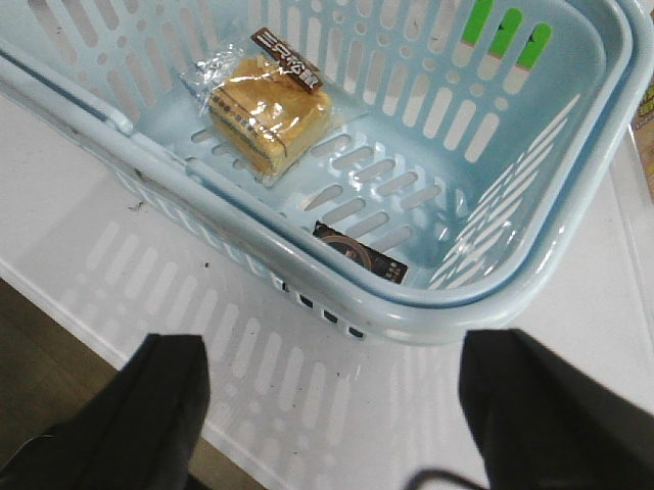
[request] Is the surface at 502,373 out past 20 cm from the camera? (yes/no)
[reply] no
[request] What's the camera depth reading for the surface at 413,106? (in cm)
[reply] About 39.3 cm.
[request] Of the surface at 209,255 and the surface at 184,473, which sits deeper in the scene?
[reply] The surface at 209,255 is further away.
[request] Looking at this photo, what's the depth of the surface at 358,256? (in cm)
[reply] I'd estimate 35.7 cm.
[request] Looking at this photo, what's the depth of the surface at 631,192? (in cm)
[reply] The surface at 631,192 sits about 42.9 cm away.
